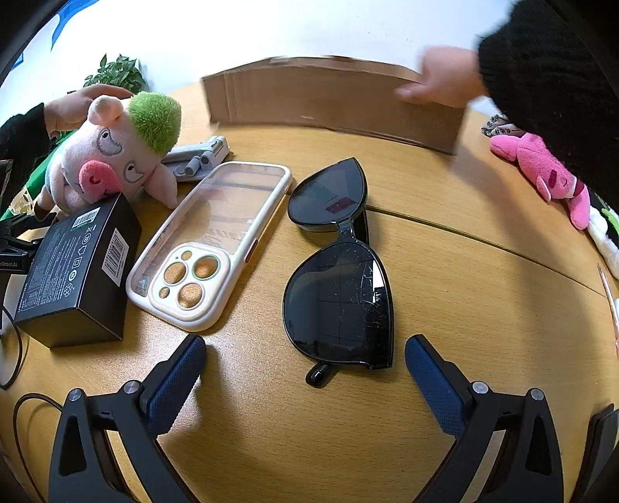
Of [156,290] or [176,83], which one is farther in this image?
[176,83]

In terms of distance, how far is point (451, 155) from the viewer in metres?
0.247

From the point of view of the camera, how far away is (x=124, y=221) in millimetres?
136

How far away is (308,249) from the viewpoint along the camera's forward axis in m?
0.150

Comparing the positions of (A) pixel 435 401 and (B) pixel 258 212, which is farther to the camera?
(B) pixel 258 212

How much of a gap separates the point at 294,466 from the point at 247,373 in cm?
5.2

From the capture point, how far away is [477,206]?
0.604 ft

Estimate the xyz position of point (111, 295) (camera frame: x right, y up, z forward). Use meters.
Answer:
(-0.120, -0.017, 0.110)

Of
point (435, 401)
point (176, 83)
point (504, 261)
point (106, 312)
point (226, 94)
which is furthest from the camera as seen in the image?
point (176, 83)

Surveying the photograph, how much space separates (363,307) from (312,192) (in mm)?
88

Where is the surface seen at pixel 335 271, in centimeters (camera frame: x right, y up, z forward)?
(1.4, -0.2, 11.3)

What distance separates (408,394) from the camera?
3.84 inches

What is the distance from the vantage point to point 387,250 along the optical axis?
0.150 m

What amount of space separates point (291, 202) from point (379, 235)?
0.212ft

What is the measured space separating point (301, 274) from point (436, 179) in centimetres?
18.5

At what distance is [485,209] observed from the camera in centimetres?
18.3

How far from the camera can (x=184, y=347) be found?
0.302 ft
